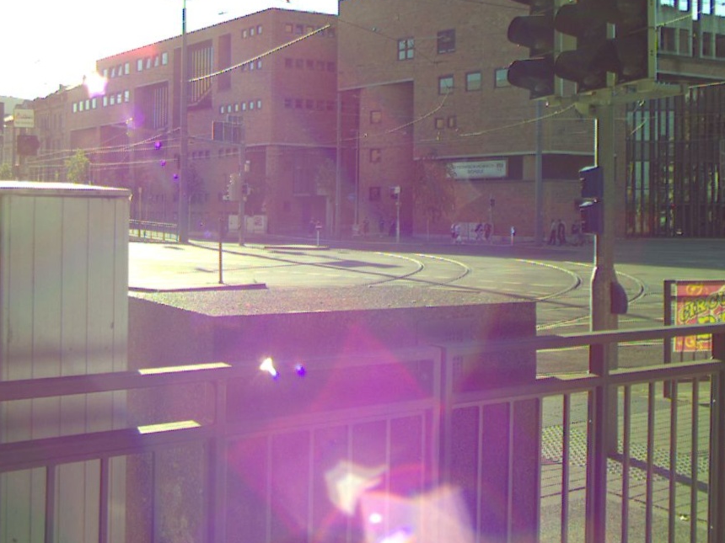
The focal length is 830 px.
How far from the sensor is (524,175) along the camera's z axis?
66.3 m

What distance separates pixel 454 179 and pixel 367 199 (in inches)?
356

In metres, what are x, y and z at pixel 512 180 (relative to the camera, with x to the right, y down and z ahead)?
(11.10, -6.79, 66.98)

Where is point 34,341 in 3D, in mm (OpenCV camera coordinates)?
(-3760, 806, 9141)

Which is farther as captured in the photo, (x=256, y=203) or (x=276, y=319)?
(x=256, y=203)

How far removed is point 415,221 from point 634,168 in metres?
17.2

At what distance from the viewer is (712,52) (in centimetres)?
7523

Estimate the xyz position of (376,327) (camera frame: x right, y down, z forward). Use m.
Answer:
(0.15, 0.71, 11.54)

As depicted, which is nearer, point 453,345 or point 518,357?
point 518,357

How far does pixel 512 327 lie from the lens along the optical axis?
12237 mm

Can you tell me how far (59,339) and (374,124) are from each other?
220 feet

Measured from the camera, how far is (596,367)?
934 cm

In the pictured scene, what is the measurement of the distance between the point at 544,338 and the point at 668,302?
3289 mm

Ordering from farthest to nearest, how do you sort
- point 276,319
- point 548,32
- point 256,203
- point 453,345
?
1. point 256,203
2. point 276,319
3. point 453,345
4. point 548,32

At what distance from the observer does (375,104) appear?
245 ft

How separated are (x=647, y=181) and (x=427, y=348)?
64.4 meters

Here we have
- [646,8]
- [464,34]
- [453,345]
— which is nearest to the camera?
[646,8]

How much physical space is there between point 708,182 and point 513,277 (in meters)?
55.8

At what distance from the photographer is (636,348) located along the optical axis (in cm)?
1048

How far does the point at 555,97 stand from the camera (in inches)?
218

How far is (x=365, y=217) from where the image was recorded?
75951 millimetres

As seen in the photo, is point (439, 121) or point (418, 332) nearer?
point (418, 332)

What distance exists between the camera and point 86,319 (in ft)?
36.8
